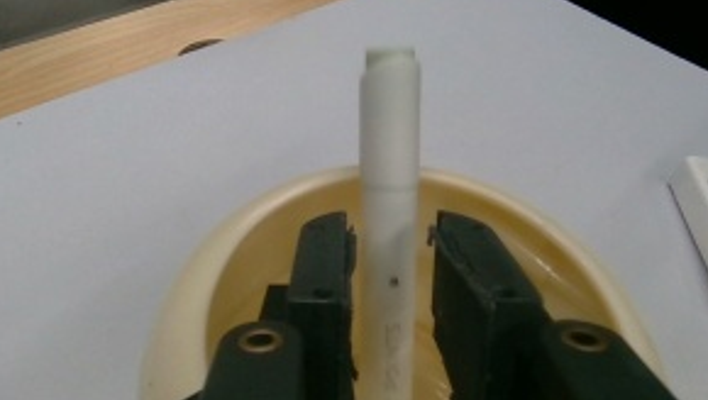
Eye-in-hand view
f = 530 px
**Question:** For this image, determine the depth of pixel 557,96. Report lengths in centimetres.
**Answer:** ~33.3 centimetres

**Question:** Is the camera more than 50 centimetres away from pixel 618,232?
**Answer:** No

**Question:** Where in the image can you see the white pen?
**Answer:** 386,167

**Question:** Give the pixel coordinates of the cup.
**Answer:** 189,289

